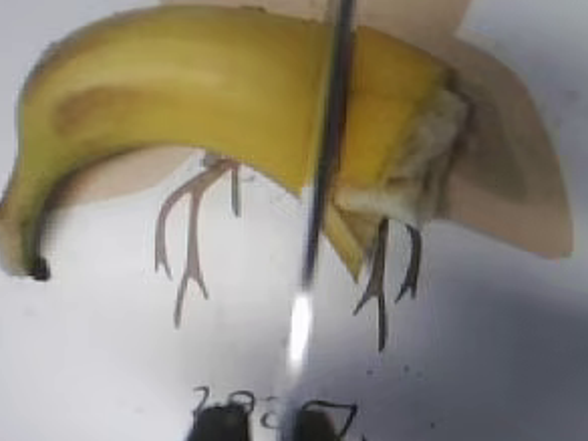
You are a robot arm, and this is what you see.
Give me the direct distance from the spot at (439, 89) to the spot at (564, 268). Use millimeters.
It comes to 57 millimeters.
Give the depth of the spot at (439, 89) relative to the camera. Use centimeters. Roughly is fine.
24 centimeters or so.
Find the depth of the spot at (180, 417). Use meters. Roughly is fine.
0.27 meters, roughly.
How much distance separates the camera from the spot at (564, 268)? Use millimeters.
About 256 millimeters.
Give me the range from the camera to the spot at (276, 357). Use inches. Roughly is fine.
Roughly 10 inches.
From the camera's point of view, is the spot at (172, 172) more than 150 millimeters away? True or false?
True
